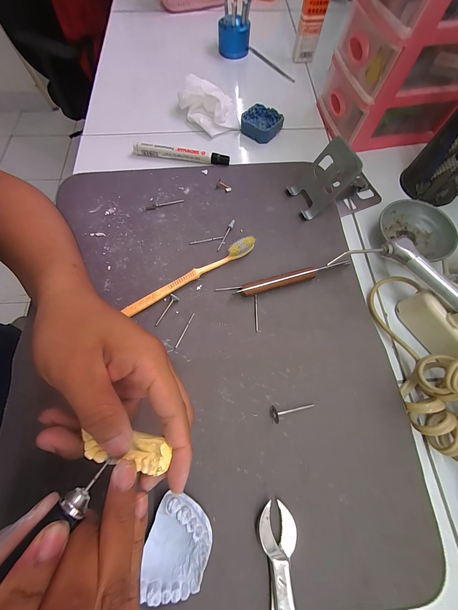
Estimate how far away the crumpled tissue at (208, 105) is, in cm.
35.2
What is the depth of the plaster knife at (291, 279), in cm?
25.7
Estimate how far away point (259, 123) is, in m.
0.34
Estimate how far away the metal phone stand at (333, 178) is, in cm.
27.8
